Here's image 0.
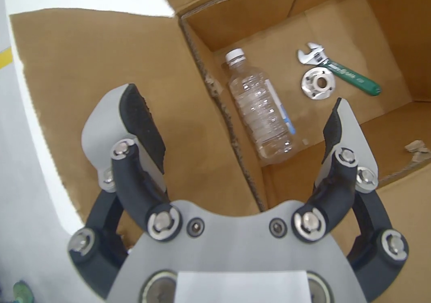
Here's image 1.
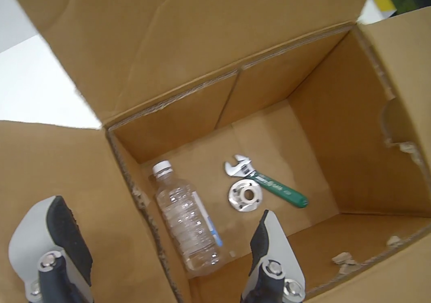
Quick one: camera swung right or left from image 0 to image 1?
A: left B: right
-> B
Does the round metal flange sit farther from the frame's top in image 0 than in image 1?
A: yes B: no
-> B
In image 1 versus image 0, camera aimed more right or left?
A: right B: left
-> A
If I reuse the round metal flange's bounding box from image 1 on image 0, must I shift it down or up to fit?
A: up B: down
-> A
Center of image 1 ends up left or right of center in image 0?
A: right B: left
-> A
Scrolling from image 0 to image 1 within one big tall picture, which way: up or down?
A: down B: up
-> B
